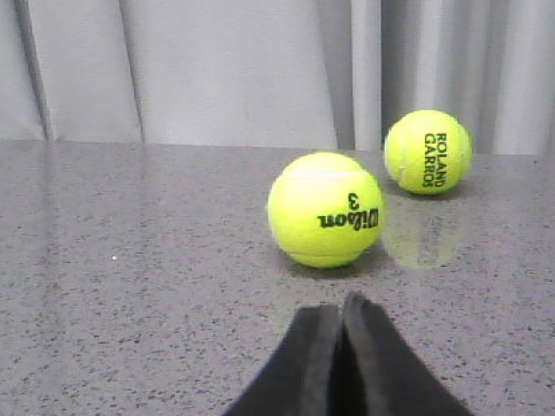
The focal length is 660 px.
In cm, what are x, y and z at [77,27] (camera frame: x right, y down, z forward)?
(-19.2, -17.4, 65.5)

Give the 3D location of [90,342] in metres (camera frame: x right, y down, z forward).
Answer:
(-0.088, 0.064, 0.327)

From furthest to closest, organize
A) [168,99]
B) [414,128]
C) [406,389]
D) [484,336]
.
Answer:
[168,99] → [414,128] → [484,336] → [406,389]

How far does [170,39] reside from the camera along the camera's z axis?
658mm

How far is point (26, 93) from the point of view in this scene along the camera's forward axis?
0.692 metres

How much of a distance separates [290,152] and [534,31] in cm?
26.2

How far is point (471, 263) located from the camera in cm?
39.9

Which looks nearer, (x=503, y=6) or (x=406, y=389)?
(x=406, y=389)

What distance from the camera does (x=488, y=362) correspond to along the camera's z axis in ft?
0.974

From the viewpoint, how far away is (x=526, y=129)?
25.18 inches

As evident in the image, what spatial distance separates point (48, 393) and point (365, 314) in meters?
0.216

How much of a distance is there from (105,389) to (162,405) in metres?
0.029

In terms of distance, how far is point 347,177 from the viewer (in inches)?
14.49

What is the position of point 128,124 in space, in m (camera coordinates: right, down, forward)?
(-0.152, -0.086, 0.691)

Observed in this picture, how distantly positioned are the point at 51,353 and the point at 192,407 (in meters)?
0.084

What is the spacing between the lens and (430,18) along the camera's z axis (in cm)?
61.9

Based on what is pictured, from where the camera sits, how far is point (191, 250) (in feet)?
1.410

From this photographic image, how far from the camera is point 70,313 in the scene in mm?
356

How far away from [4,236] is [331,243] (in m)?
0.232

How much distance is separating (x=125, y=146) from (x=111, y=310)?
0.357m

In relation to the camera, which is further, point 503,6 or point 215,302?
point 503,6

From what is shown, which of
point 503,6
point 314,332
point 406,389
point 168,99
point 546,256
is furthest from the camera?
point 168,99

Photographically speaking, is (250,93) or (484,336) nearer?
(484,336)
